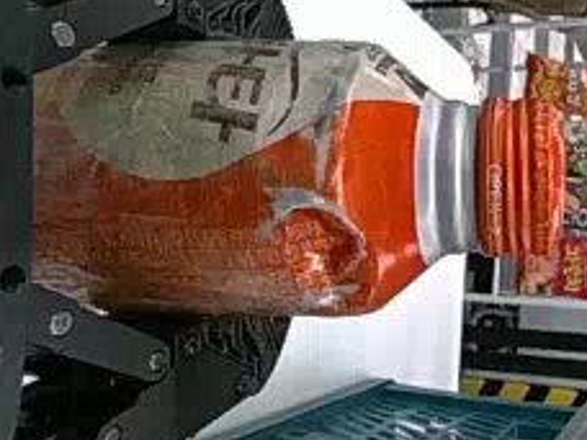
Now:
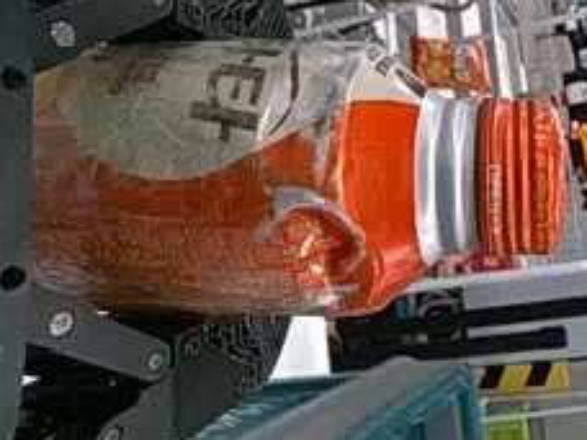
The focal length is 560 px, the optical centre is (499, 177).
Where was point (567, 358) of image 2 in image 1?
out of view
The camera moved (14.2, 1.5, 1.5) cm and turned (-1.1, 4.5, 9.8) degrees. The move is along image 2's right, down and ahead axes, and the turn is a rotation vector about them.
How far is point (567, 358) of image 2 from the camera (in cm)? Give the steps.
In image 1: out of view, so can't triangulate
Estimated depth: about 214.9 cm
